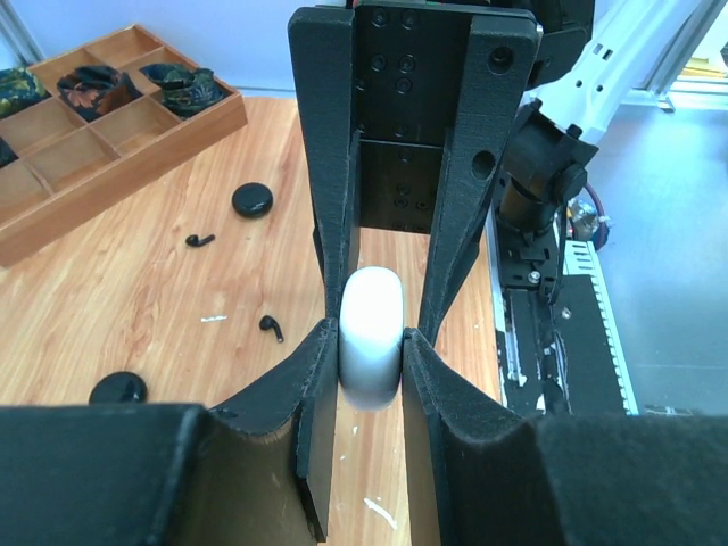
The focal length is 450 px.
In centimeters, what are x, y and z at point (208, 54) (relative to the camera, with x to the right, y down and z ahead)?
(-26.5, -36.4, 71.9)

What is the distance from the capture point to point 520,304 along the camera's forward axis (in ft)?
1.584

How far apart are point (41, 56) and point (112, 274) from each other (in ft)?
1.696

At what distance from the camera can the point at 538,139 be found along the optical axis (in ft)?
1.381

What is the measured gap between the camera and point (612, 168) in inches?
23.90

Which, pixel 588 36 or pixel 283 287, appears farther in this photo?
pixel 283 287

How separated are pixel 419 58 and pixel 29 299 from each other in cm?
50.7

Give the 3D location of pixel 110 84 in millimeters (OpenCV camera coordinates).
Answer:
(-335, -247, 565)

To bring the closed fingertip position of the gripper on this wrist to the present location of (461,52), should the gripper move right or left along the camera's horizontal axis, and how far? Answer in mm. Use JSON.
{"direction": "right", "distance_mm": 31}

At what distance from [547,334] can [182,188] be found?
0.469 meters

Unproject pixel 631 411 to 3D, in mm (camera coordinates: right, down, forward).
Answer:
(247, 127, 416)

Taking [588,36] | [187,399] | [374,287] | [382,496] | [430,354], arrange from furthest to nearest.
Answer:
[187,399] > [382,496] > [588,36] > [374,287] > [430,354]

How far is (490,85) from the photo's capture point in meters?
0.140

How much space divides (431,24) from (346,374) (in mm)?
115

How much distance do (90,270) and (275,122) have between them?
0.315m

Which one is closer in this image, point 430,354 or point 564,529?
point 564,529

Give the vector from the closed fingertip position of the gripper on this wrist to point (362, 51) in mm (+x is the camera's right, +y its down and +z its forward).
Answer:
(-2, -96, 3)

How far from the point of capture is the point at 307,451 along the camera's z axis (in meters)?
0.076

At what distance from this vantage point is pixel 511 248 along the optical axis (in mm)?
511

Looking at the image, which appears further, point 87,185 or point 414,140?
point 87,185

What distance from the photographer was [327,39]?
141mm

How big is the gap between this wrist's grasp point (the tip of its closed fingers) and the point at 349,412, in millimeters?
287

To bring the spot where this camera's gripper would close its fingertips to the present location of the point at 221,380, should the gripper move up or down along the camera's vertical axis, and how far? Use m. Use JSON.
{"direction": "down", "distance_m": 0.081}

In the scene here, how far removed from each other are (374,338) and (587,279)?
44.0cm

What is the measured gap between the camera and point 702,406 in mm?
426

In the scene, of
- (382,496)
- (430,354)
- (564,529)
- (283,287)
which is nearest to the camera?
(564,529)

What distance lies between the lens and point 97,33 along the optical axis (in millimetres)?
702
